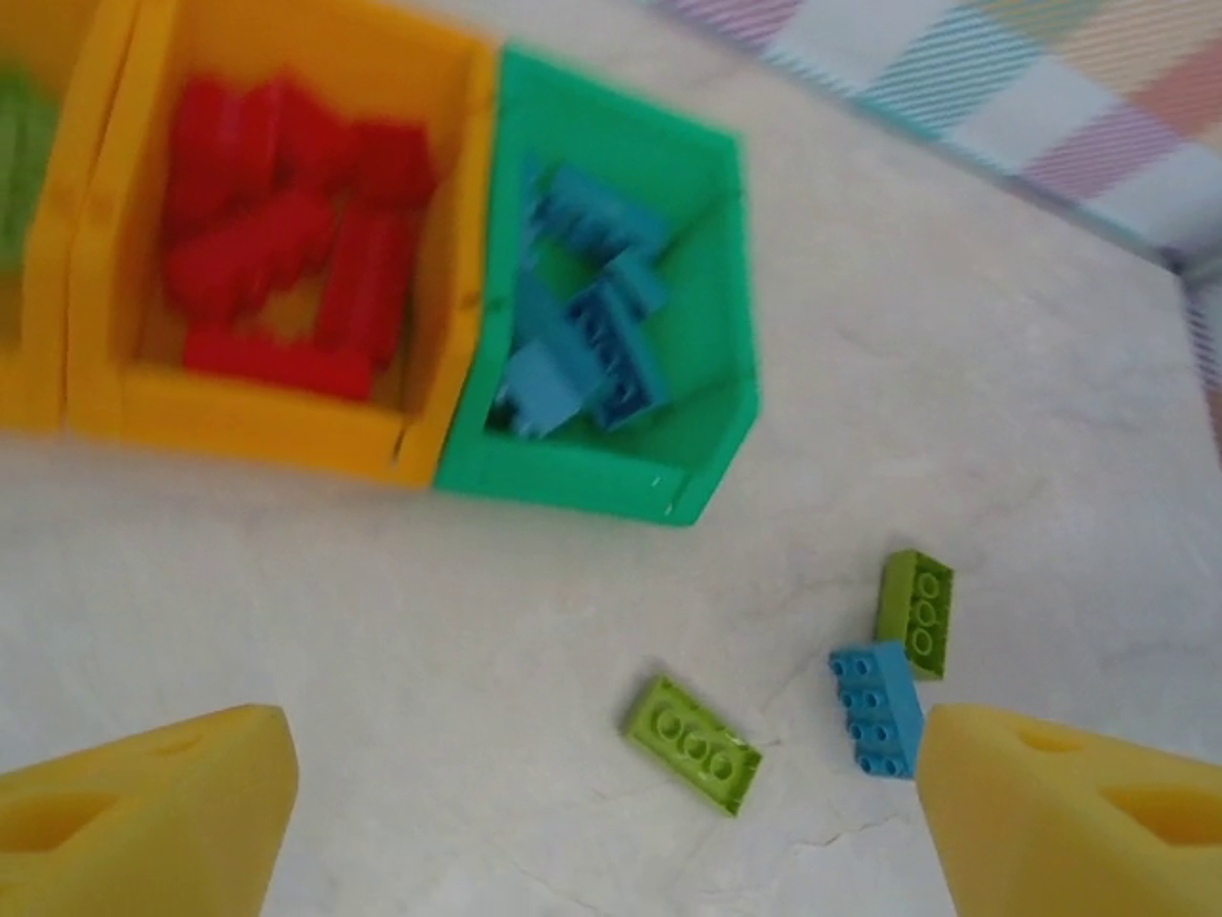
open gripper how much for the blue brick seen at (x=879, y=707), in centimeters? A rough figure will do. That'd be about 4 cm.
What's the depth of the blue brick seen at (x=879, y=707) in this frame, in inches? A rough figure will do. Roughly 14 in from the viewpoint.
